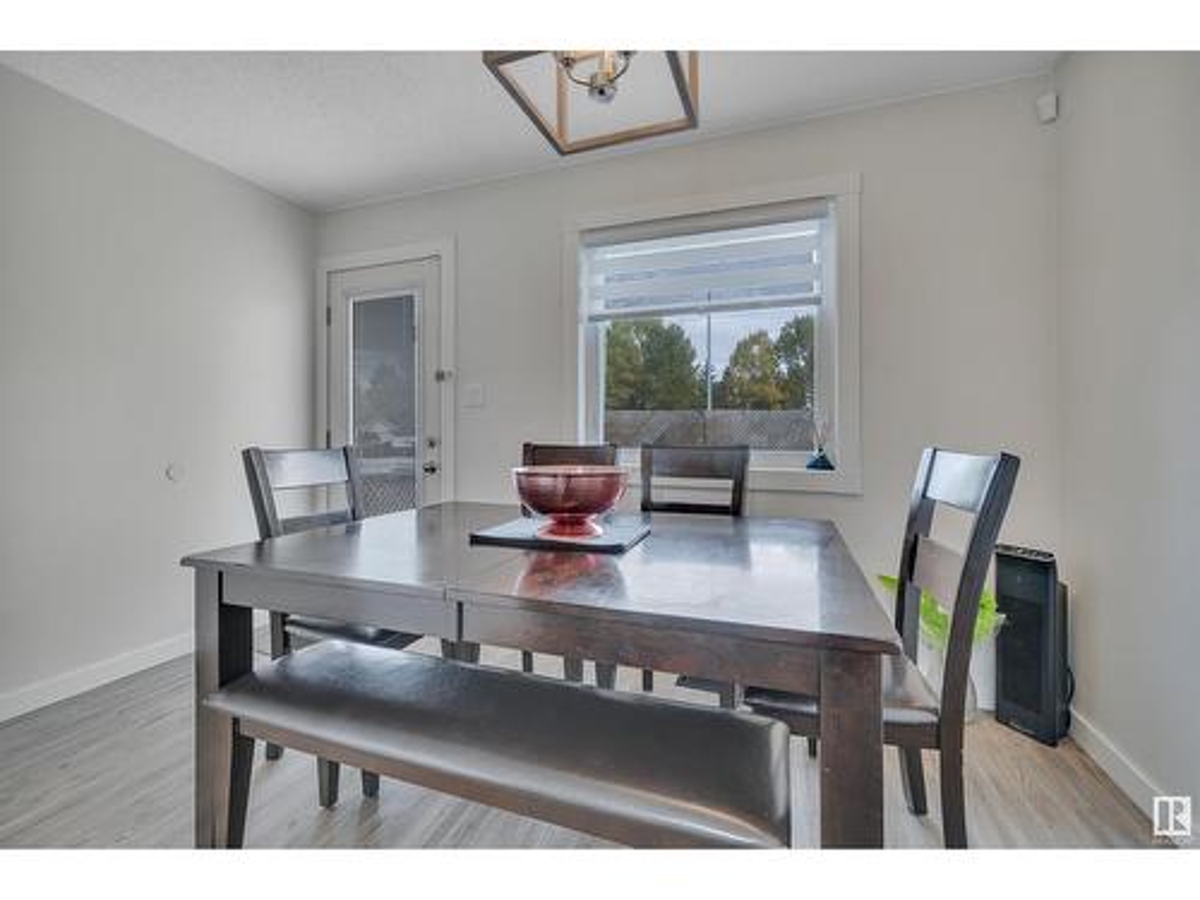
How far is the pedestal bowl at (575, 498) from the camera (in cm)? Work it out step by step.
Edge pixels: (513, 482), (624, 482)
Real size ≈ 25.2 cm
Size in the image = 624 - 513 = 111 px
Focal length ≈ 570 px
Distance = focal length * real size / size in the image = 570 * 25.2 / 111 = 129.4 cm
